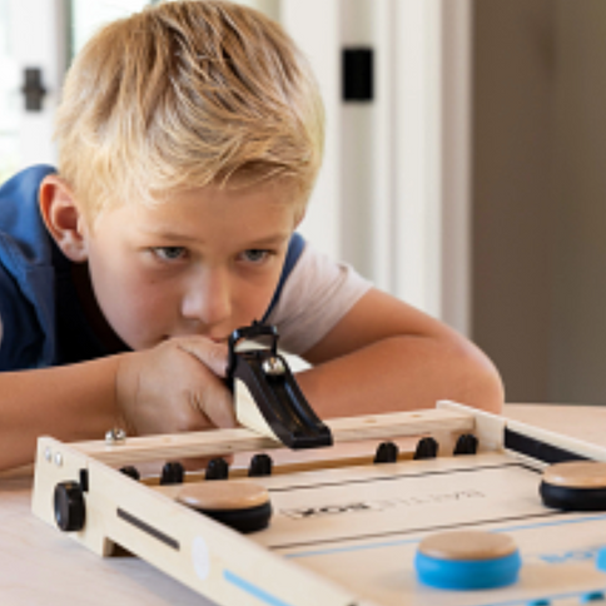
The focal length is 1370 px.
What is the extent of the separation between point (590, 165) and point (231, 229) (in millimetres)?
1348

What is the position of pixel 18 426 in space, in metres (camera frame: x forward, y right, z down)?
(1.08, -0.22, 0.10)

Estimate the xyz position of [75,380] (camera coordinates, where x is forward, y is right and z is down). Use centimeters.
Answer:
(113, -18, 6)

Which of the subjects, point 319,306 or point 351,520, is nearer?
point 351,520

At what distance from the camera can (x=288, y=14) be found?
95.3 inches

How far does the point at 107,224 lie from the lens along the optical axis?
4.10 feet

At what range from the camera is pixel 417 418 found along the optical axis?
0.99 m

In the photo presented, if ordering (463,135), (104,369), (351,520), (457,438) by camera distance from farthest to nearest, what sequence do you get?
1. (463,135)
2. (104,369)
3. (457,438)
4. (351,520)

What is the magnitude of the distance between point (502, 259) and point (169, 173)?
1.40 meters

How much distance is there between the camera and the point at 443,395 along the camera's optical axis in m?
1.24

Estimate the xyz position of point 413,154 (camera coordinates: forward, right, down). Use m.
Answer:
(2.36, 0.19, -0.25)

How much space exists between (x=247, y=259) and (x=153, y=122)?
5.6 inches

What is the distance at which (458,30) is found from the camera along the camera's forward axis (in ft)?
7.67

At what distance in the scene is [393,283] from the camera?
2412mm

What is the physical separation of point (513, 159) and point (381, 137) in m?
0.26

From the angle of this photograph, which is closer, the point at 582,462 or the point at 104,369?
the point at 582,462

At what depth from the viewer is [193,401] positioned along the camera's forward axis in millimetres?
1084

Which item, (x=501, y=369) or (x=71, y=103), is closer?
(x=71, y=103)

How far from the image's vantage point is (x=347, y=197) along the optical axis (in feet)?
7.99

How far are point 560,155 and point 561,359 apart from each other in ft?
1.21

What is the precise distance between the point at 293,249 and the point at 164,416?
41 centimetres

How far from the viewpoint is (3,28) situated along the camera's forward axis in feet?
9.47

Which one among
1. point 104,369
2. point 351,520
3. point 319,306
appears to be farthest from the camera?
point 319,306
